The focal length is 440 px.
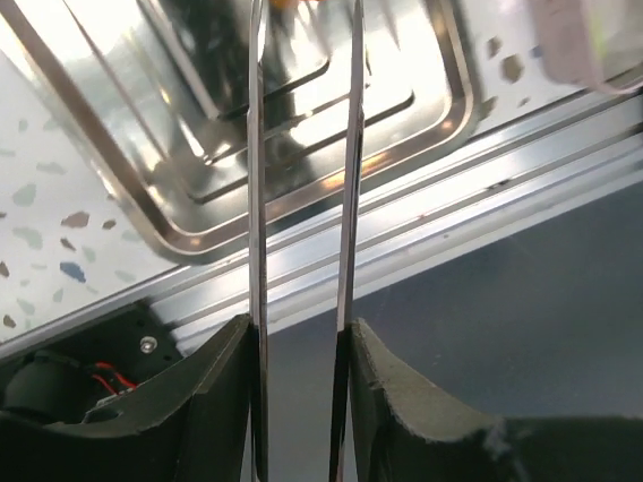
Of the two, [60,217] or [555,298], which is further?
[555,298]

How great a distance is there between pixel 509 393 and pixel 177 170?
0.38 metres

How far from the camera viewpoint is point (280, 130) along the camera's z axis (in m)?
0.30

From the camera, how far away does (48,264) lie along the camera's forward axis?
0.33 metres

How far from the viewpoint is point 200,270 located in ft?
1.14

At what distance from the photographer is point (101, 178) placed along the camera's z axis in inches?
11.63

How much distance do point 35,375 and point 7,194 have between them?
0.436 ft

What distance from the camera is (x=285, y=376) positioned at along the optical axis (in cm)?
40.0

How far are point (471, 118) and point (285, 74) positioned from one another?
0.13 m

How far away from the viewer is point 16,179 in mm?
300

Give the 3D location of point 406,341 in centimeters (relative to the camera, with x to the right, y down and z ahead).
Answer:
(7.7, 9.0, 39.5)

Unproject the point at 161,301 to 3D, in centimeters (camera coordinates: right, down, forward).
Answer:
(-13.0, 4.9, 35.6)

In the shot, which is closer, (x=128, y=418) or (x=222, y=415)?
(x=128, y=418)

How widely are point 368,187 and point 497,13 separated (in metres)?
0.14

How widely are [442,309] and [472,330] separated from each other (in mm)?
41

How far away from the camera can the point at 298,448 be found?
44.3 centimetres

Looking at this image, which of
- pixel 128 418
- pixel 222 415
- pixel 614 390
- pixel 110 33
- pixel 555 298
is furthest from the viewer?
pixel 614 390

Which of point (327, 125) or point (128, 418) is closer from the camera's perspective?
point (128, 418)

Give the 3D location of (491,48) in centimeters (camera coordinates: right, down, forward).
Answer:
(11.5, -13.0, 29.7)

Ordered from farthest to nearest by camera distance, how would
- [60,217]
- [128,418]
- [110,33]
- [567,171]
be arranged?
1. [567,171]
2. [60,217]
3. [110,33]
4. [128,418]

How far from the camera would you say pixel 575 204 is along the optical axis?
13.92 inches

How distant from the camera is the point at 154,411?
73 millimetres

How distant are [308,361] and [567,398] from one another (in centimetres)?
28.1
